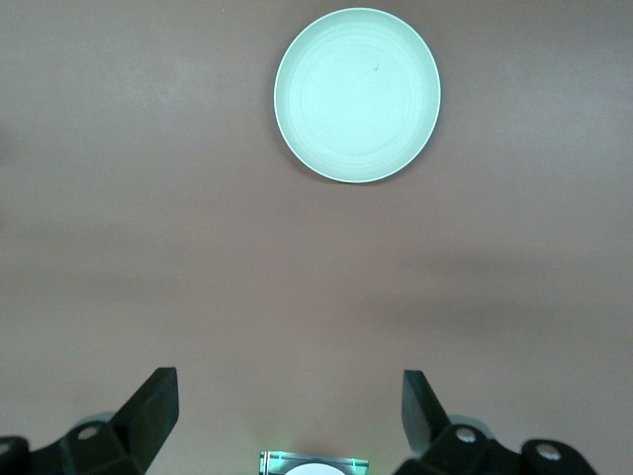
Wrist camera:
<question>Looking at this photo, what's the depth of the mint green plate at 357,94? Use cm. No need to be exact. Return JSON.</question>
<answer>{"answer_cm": 53}</answer>
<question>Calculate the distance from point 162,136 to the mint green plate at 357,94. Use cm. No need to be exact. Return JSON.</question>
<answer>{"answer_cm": 29}</answer>
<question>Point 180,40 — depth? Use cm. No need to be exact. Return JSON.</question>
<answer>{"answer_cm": 53}</answer>
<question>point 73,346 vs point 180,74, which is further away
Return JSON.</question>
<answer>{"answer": "point 73,346"}</answer>
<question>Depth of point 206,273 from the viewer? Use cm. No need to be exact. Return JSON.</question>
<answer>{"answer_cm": 60}</answer>
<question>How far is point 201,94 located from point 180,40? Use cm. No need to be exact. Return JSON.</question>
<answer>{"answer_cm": 8}</answer>
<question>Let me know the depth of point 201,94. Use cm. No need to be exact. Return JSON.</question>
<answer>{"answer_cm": 54}</answer>
